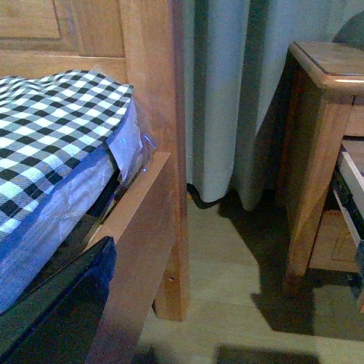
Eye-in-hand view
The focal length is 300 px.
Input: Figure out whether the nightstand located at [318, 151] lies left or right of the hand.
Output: Right.
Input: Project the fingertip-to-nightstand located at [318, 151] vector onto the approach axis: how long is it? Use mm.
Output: 354mm.
